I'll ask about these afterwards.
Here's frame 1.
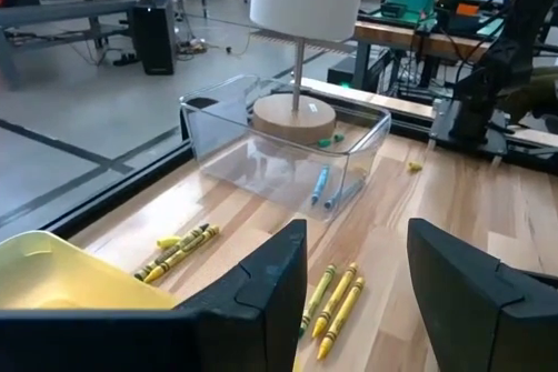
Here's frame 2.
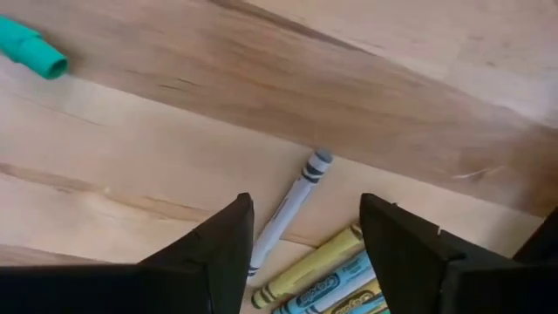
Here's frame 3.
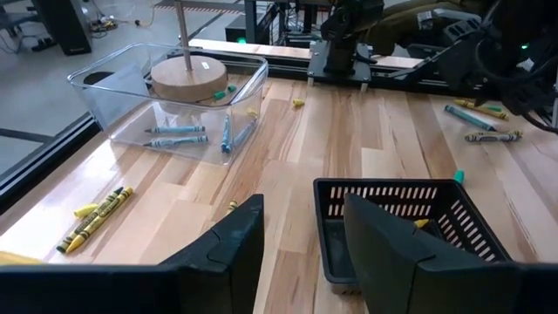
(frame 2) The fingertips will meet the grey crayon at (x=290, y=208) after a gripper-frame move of 8 millimetres left, 15 millimetres down and 24 millimetres forward.
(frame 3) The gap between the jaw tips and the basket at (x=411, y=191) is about 236 millimetres.
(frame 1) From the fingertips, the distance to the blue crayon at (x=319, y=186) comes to 298 millimetres.
